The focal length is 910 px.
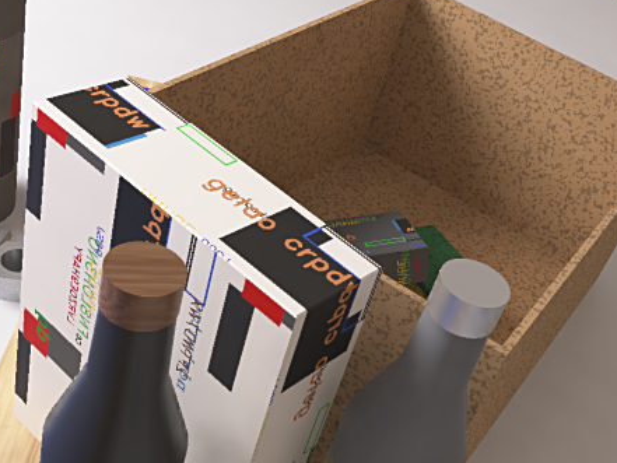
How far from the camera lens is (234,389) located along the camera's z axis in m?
0.389

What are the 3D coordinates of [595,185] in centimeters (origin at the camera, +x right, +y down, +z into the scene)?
(24.5, -3.9, 77.6)

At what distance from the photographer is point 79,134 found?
407 mm

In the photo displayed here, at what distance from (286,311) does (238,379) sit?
5.2 cm

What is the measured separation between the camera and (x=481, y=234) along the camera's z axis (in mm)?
819

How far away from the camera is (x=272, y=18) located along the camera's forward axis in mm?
1075

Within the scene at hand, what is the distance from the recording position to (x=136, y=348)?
331mm

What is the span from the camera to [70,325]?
1.524 ft

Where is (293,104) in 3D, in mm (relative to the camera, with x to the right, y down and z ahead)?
(-12, -98, 713)

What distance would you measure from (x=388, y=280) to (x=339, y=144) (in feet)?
1.308

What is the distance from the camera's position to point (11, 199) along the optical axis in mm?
683

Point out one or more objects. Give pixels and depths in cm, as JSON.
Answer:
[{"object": "box", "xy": [232, 323], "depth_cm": 37.5}, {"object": "bottle", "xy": [395, 452], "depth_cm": 39.6}]

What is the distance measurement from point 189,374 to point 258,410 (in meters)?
0.042

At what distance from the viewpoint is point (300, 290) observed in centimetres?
36.0
